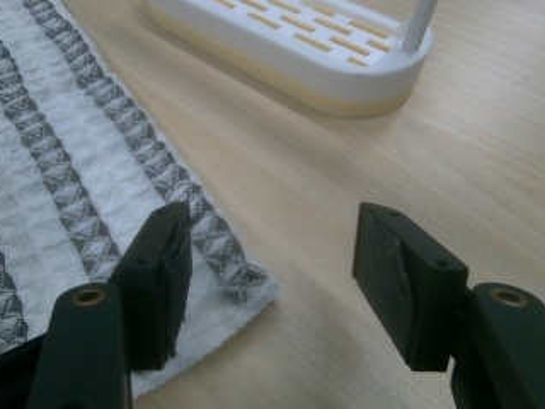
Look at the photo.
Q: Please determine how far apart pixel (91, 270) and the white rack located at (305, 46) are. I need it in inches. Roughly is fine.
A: around 5 in
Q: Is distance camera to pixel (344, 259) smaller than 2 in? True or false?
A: false
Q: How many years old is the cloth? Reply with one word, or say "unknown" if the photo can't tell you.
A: Unknown
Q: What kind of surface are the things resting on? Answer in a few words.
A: A light wood-look tabletop
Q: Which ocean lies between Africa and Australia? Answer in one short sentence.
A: The Indian Ocean lies between Africa and Australia.
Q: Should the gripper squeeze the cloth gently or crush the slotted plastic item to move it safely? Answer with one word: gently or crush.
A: Gently
